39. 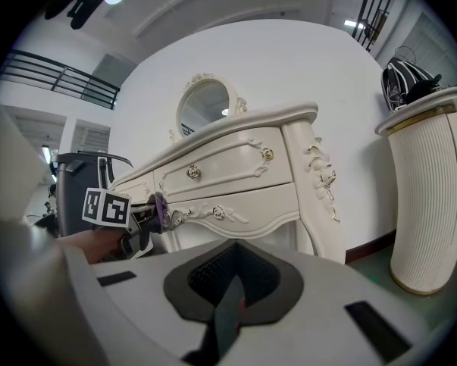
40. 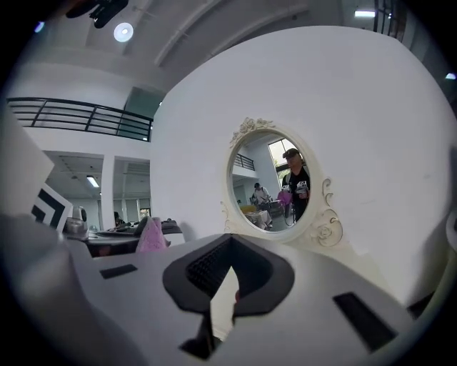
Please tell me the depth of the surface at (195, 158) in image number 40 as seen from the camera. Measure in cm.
87.6

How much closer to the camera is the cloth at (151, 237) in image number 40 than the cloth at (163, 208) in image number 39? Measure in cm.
19.2

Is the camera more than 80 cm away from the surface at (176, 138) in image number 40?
Yes.

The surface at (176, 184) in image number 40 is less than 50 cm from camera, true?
No.

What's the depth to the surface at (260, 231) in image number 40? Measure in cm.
54.7

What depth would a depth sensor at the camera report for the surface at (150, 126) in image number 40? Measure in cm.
215.7

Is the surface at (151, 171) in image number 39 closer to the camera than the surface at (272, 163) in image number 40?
Yes.

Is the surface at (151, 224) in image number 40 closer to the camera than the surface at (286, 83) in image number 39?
Yes.

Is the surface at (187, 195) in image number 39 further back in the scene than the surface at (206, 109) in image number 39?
No.

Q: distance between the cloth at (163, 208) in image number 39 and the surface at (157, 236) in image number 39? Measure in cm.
81.3

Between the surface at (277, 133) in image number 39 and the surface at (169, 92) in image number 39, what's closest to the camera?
surface at (277, 133) in image number 39

